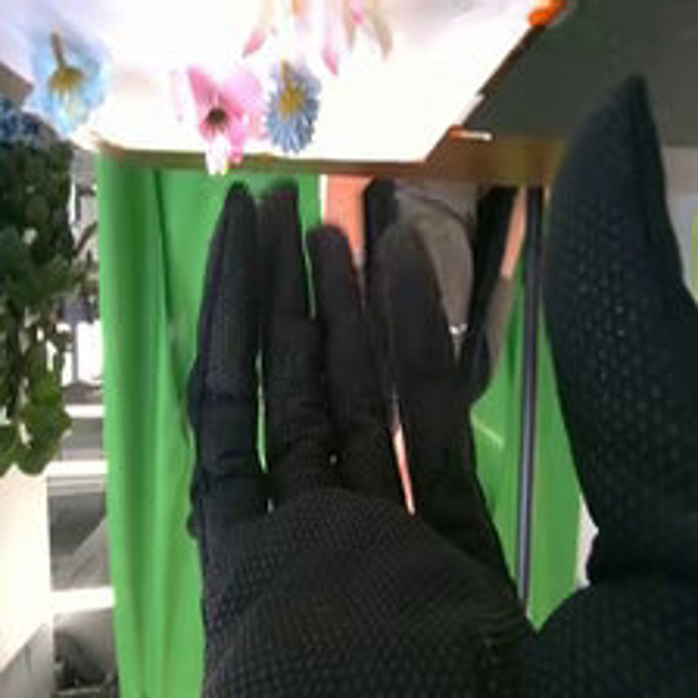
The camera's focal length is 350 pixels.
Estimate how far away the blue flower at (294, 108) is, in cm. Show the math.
Actual span ≈ 2.9 cm
Edge pixels: (269, 103), (315, 113)
Span in the image = √((315 − 269)² + (113 − 103)²) = 47 px
Distance from the camera = focal length × actual span / span in the image = 350 × 2.9 / 47 = 21.6 cm
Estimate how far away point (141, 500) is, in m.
1.306
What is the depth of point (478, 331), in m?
0.869
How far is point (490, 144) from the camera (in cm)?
30.7
